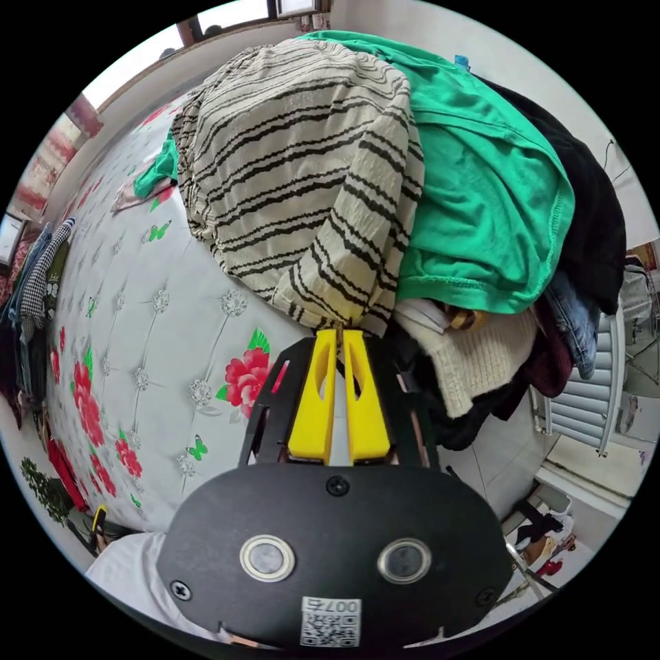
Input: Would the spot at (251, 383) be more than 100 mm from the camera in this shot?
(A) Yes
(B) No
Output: A
